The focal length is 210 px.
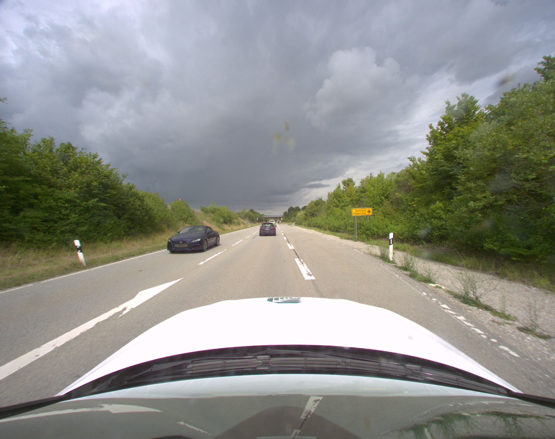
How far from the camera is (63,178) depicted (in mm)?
11686

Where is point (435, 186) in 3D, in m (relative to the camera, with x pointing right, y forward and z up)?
(8.49, 11.47, 1.71)

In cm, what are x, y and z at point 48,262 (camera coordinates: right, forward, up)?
(-981, 874, -183)

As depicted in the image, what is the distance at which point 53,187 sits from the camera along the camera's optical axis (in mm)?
11319

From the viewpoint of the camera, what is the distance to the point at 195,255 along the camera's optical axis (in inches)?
384

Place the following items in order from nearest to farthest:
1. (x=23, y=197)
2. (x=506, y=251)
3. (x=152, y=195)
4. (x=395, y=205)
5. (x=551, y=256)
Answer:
(x=551, y=256) → (x=506, y=251) → (x=23, y=197) → (x=395, y=205) → (x=152, y=195)

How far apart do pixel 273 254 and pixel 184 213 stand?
2405 centimetres

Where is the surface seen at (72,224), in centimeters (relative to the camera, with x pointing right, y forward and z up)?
(-1162, 1156, -36)

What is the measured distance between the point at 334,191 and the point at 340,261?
37.3 meters

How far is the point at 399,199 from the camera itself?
16.8 m

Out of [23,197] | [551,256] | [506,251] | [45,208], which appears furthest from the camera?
[45,208]

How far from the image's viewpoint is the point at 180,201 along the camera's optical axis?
107ft

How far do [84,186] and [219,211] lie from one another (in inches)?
1612

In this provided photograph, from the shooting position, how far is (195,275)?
6.05 m

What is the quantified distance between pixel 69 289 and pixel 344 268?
7.34m

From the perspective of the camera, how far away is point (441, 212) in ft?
30.6

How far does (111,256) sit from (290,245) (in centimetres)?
953

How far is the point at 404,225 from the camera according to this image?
43.9 ft

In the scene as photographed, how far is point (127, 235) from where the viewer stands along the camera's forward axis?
15.8 m

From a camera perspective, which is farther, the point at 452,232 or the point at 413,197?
the point at 413,197

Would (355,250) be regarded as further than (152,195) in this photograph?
No

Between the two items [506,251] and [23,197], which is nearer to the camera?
[506,251]

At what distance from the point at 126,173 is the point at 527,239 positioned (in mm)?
21848
